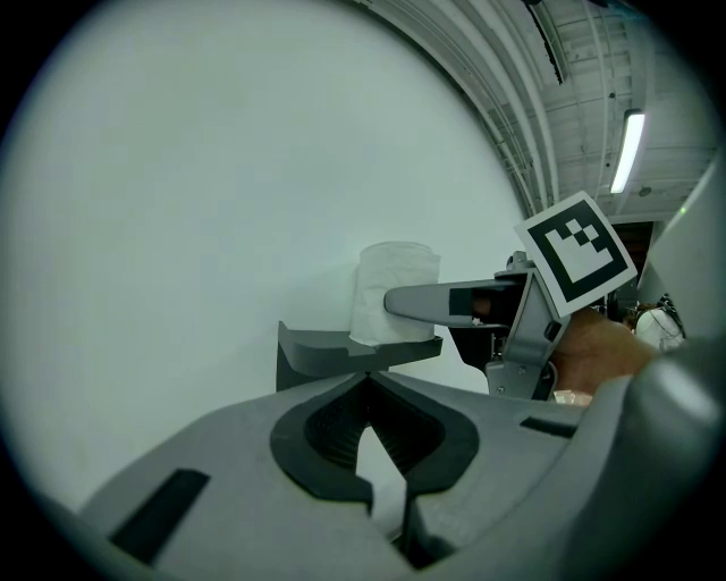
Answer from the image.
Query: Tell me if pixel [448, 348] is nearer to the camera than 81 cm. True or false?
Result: True.
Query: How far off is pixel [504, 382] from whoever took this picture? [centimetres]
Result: 10
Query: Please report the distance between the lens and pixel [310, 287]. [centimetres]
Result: 20
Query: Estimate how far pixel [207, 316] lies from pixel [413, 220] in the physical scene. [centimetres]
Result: 34
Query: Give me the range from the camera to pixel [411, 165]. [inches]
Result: 13
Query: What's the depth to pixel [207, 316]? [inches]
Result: 5
